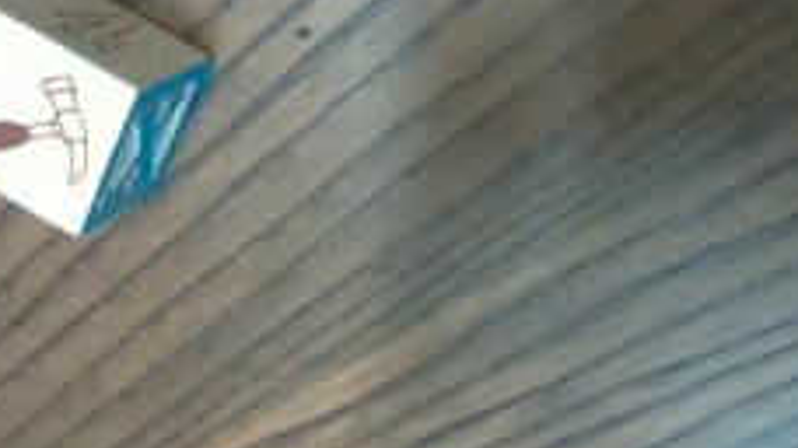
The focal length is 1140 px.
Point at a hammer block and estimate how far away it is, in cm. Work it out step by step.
Location: (71, 85)
Opposite edges: (8, 195), (113, 6)
Apparent span = √((113 - 8)² + (195 - 6)²) = 216 px
Actual span ≈ 3.7 cm
Depth = focal length × actual span / apparent span = 1140 × 3.7 / 216 = 19.5 cm
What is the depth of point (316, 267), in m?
0.217
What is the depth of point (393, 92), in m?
0.202
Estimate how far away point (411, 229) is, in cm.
21.1
